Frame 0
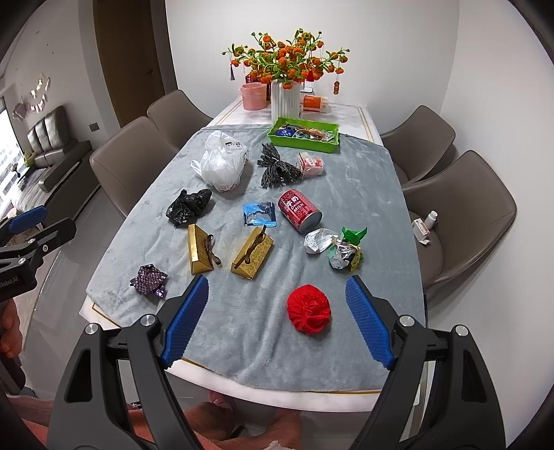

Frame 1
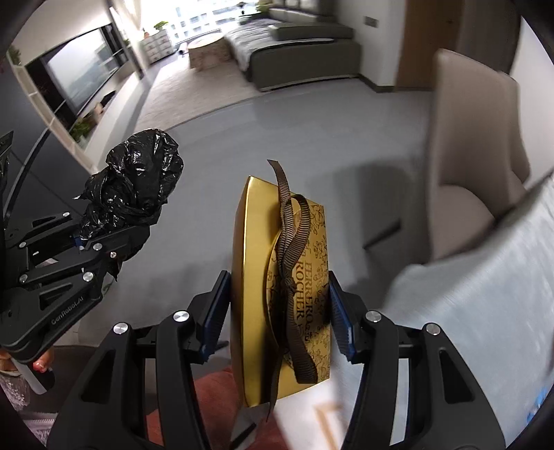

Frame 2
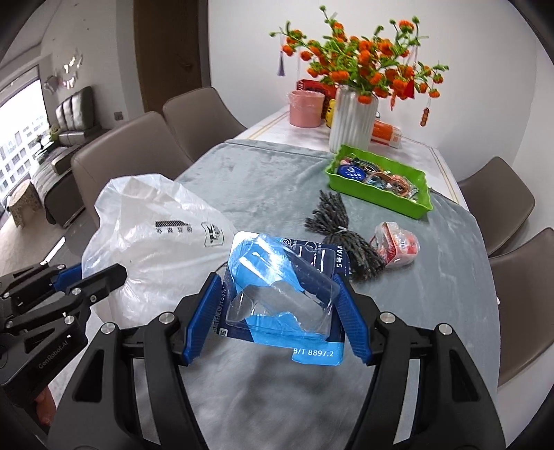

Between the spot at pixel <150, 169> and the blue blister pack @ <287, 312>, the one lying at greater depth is the spot at pixel <150, 169>.
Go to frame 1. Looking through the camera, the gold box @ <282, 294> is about 3 inches away.
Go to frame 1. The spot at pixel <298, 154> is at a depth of 48 inches.
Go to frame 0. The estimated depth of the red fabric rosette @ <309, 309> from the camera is 12 inches.
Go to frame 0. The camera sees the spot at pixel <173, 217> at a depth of 19 inches.
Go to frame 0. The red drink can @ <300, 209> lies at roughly 18 inches from the camera.
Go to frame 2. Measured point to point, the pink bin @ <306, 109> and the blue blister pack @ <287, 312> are 30 inches apart.
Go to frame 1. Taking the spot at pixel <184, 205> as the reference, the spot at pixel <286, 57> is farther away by 7 inches.
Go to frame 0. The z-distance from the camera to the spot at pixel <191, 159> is 27 inches.
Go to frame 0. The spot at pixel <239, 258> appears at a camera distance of 15 inches.
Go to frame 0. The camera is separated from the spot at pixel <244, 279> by 16 inches.
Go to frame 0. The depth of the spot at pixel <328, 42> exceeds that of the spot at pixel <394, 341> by 29 inches.
